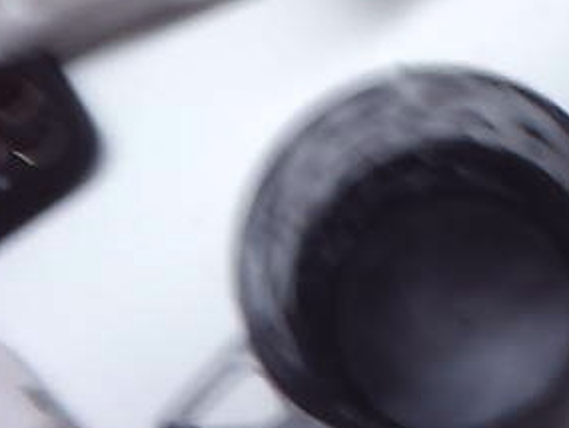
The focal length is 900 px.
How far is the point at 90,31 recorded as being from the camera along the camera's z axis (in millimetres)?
319

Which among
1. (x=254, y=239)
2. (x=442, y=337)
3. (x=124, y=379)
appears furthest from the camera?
(x=124, y=379)

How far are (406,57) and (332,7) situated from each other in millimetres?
33

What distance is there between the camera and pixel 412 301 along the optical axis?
0.847 ft

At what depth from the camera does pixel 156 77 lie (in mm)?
313

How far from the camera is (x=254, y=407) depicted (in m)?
0.268

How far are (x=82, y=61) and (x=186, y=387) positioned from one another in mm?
121

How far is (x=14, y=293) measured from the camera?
0.300 metres

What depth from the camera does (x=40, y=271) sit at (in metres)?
0.300

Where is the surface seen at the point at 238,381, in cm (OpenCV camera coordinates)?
(-1.3, 4.9, 27.2)

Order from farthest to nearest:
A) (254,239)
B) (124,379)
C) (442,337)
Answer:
1. (124,379)
2. (442,337)
3. (254,239)

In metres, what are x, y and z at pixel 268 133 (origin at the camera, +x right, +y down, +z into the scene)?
(-0.005, -0.026, 0.296)

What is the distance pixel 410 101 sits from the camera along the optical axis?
191mm

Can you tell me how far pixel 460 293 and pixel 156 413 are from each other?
0.096 meters

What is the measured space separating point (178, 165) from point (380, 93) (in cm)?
12.7

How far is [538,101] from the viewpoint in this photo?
0.174 meters

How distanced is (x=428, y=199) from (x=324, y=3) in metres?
0.090

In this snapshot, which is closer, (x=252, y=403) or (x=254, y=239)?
(x=254, y=239)

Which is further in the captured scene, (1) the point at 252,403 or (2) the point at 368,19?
(2) the point at 368,19

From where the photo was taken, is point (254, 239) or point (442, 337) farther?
point (442, 337)

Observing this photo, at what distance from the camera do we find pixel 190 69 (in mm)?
311

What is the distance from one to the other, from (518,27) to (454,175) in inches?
3.02

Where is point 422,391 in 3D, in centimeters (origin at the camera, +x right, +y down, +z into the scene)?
(3.8, 4.9, 25.1)
